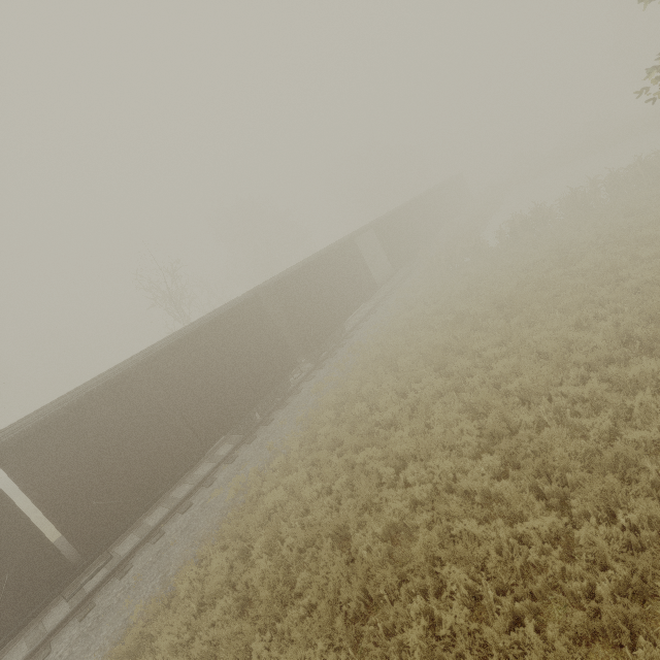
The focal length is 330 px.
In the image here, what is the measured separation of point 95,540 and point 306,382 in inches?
365

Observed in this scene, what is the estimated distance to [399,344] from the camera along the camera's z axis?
14.0m

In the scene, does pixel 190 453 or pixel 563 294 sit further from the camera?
pixel 563 294

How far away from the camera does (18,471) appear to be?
7.77m

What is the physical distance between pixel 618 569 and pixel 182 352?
11.4 m

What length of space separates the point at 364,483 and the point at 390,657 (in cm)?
318

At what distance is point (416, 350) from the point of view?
44.4 ft

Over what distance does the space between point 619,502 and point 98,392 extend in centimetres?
1163

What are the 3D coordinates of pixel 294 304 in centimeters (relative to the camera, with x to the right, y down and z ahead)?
(-167, -119, 1548)

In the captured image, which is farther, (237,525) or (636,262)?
(636,262)

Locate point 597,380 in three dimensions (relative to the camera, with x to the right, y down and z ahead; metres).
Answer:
(6.19, 1.16, 7.63)

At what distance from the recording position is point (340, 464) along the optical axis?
29.2ft

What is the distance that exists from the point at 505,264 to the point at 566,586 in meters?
16.2

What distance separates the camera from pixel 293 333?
15.5m

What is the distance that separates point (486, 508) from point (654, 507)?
7.61ft

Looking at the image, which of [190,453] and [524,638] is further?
[190,453]

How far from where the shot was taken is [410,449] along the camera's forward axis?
26.7ft

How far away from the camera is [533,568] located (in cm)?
507

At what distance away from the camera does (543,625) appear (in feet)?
14.6

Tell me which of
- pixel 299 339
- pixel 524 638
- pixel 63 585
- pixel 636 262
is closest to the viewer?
pixel 524 638

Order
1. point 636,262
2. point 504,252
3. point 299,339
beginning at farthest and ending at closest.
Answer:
point 504,252, point 299,339, point 636,262

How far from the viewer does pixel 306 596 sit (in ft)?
20.5
